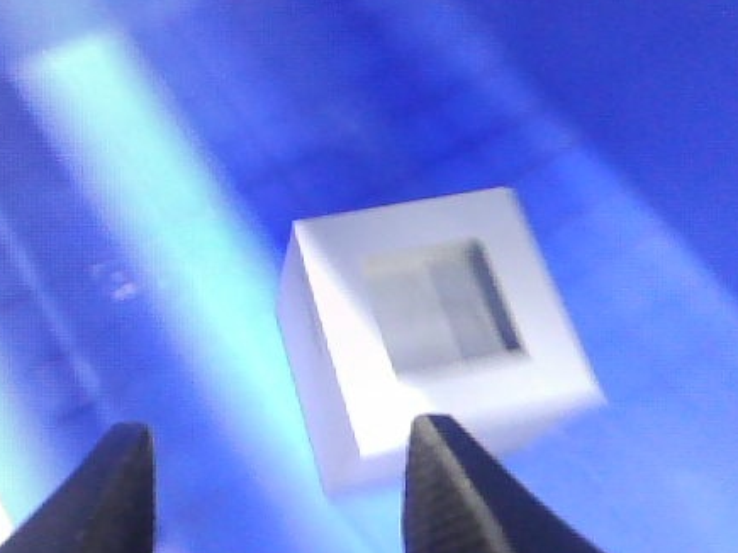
Please identify which of point (413,445) and point (296,158) is nearest the camera.
Answer: Of point (413,445) and point (296,158), the lower depth value goes to point (413,445).
Find the distance between point (375,380) and the camera. Roughly is fine.
Answer: The photo places point (375,380) at a depth of 296 millimeters.
depth of point (426,187)
Roughly is fine.
Answer: In camera coordinates, point (426,187) has a depth of 441 millimeters.
Depth ordering question: point (499,107) in front of point (521,258) relative to the camera? Return a boolean.
Answer: false
Using depth, how far is point (594,226) from point (375,380)? Roughly is fine.
Answer: Point (594,226) and point (375,380) are 197 millimeters apart.
Compute the depth of point (594,226) in camera coordinates. Roughly is fine.
Answer: Along the camera's viewing axis, point (594,226) is 446 millimeters out.
